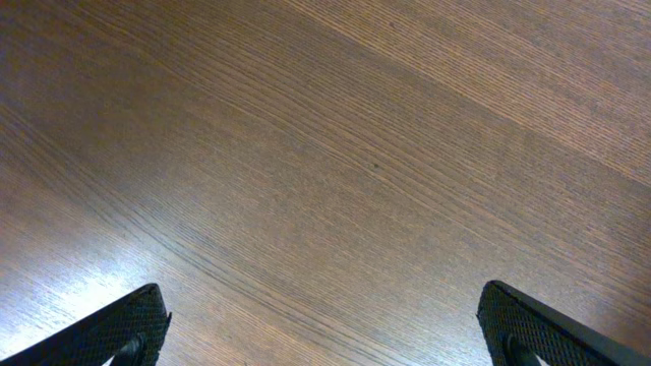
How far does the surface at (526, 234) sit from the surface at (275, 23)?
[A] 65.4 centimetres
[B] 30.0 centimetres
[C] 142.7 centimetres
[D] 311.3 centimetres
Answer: B
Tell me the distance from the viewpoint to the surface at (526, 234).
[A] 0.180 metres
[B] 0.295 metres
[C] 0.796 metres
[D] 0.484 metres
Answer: B
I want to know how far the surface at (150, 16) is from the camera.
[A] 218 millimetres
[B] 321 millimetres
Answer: B
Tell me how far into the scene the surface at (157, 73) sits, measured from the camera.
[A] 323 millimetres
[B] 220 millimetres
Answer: A
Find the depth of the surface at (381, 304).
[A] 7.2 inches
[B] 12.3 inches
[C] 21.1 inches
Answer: B
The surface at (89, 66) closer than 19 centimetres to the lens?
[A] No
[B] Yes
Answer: A
